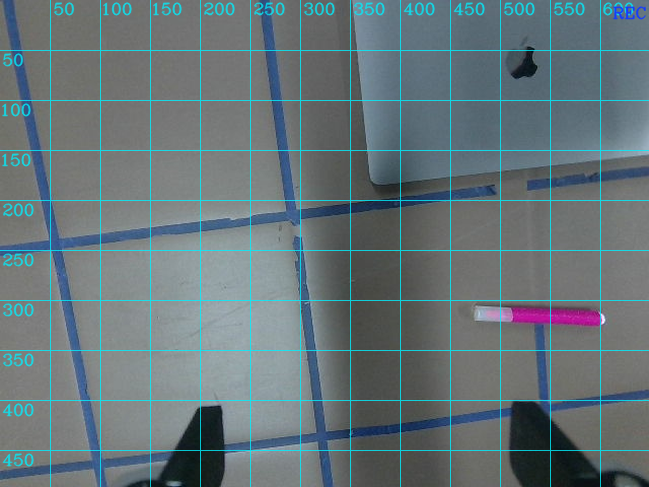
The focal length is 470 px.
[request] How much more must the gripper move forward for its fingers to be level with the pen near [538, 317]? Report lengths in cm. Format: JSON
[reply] {"answer_cm": 32}
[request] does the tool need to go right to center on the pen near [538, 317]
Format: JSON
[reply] {"answer": true}
